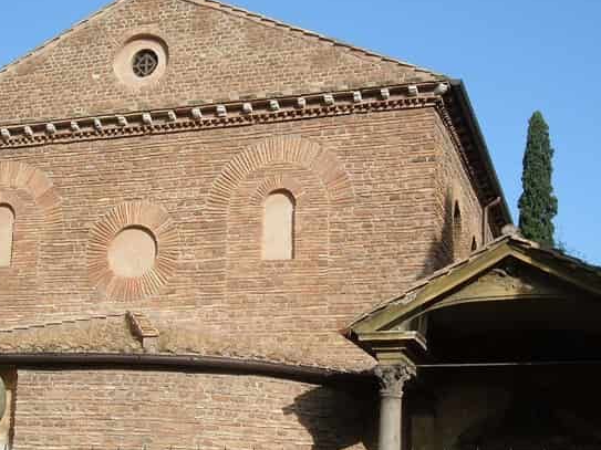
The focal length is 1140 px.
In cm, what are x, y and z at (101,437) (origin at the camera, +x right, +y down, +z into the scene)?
(-257, 274, 1466)

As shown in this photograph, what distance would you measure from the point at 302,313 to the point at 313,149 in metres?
2.52

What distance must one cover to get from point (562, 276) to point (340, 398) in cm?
415

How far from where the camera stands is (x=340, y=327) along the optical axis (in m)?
16.2

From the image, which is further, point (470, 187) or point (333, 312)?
point (470, 187)

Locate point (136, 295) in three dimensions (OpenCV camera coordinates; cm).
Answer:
(-253, 109, 1756)

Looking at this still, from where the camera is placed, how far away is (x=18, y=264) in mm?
18345

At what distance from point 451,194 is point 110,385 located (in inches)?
241

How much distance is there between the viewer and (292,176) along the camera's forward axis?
1729 centimetres

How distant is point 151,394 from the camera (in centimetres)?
1470

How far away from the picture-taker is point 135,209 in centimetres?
1795

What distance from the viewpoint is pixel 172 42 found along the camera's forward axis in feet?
61.0

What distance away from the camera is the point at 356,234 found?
16640 mm

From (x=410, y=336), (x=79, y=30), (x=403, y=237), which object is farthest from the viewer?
(x=79, y=30)

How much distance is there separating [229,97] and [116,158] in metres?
2.15

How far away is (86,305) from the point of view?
17.7 meters

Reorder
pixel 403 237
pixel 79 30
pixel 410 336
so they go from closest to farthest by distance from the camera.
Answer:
1. pixel 410 336
2. pixel 403 237
3. pixel 79 30

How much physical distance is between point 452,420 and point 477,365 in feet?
5.57

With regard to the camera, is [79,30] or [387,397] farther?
[79,30]

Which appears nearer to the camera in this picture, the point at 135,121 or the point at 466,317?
the point at 466,317

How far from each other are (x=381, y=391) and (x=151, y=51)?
817 cm

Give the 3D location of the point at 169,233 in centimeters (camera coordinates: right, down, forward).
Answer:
(-203, 14, 1767)

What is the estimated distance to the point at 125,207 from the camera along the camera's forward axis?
59.1ft
